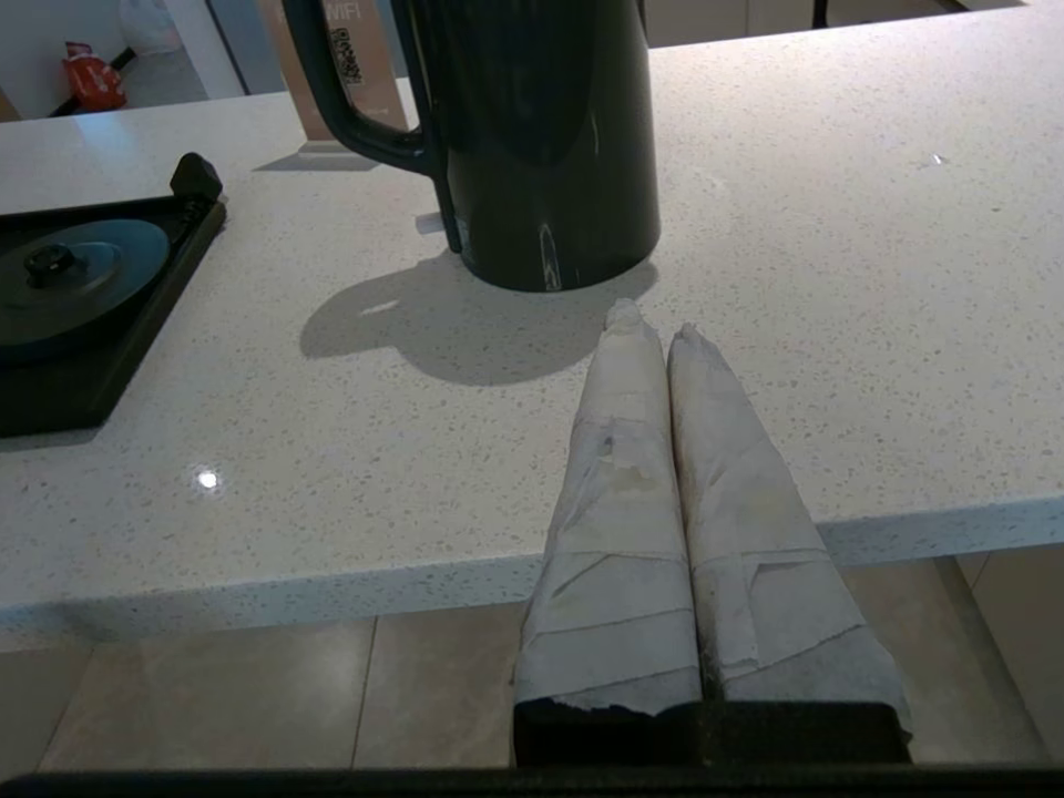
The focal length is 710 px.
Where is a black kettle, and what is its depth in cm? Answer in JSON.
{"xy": [543, 133], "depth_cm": 38.2}
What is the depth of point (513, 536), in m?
0.32
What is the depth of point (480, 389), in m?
0.39
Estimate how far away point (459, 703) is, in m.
1.11
